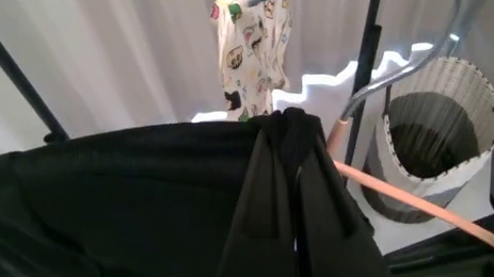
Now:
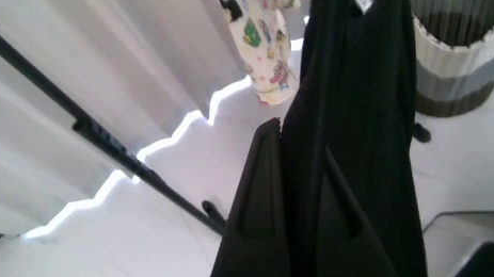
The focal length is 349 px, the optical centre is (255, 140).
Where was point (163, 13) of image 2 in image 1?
[176, 35]
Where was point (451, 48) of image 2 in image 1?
[408, 175]
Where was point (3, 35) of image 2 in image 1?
[18, 7]
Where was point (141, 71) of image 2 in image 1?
[137, 78]
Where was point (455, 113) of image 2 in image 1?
[402, 220]
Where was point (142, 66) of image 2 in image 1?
[139, 73]
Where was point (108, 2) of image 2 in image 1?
[128, 10]
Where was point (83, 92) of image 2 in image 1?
[75, 78]
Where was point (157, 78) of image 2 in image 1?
[150, 88]
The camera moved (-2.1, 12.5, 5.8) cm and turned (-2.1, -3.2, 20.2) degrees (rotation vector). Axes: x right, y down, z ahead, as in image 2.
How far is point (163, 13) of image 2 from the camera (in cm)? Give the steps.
Match in image 1: (176, 35)
Lens distortion: small
Without the rotation = (176, 35) rotated by (2.1, 3.2, -20.2) degrees = (162, 53)
Shift in y = 53 - 13 = 40 px
Pixels from centre = 53 - 140 = -87 px
Depth = (focal length × move down - pixels from centre × move ahead) / shift = (349 × 12.5 - (-87) × 5.8) / 40 = (4362.5 - (-504.6)) / 40 = 4867.1 / 40 = 121.7 cm
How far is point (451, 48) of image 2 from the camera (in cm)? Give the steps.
Match in image 1: (408, 175)
Lens distortion: small
Without the rotation = (408, 175) rotated by (2.1, 3.2, -20.2) degrees = (432, 103)
Shift in y = 103 - 48 = 55 px
Pixels from centre = 103 - 140 = -37 px
Depth = (focal length × move down - pixels from centre × move ahead) / shift = (349 × 12.5 - (-37) × 5.8) / 55 = (4362.5 - (-214.6)) / 55 = 4577.1 / 55 = 83.2 cm
